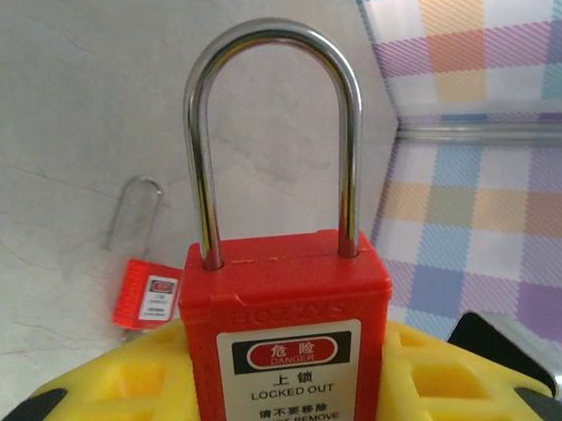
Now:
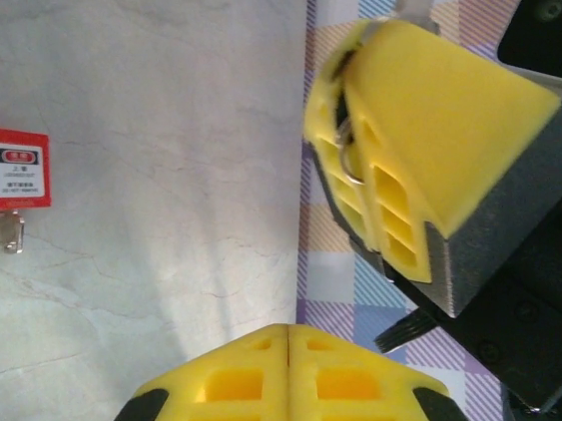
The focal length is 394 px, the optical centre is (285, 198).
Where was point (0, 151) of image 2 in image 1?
[152, 282]
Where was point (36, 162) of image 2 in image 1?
[170, 291]
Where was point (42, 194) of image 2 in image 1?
[167, 318]
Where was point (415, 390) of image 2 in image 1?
on the gripper
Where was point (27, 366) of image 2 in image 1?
out of view
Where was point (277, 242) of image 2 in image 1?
hidden
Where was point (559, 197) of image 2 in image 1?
out of view
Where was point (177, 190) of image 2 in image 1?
hidden
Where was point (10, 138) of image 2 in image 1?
[161, 271]
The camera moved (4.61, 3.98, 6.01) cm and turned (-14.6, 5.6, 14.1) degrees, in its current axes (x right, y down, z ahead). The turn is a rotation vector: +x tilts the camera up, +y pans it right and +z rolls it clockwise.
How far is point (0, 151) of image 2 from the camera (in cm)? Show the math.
In image 1: (152, 282)
Lens distortion: small
With the camera's turn undone = (152, 282) rotated by (14.6, -5.6, -14.1) degrees = (125, 217)
Parallax in x = 125 - 0 = 125 px
Pixels from centre = 125 - 285 = -160 px
Depth = (focal length * move right - pixels from centre * move ahead) / parallax = (394 * 4.61 - (-160) * 6.01) / 125 = (1816.34 - (-961.6)) / 125 = 2777.94 / 125 = 22.2 cm
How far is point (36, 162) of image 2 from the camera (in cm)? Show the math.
In image 1: (170, 291)
Lens distortion: small
With the camera's turn undone = (170, 291) rotated by (14.6, -5.6, -14.1) degrees = (146, 221)
Parallax in x = 146 - 36 = 110 px
Pixels from centre = 146 - 285 = -139 px
Depth = (focal length * move right - pixels from centre * move ahead) / parallax = (394 * 4.61 - (-139) * 6.01) / 110 = (1816.34 - (-835.39)) / 110 = 2651.73 / 110 = 24.1 cm
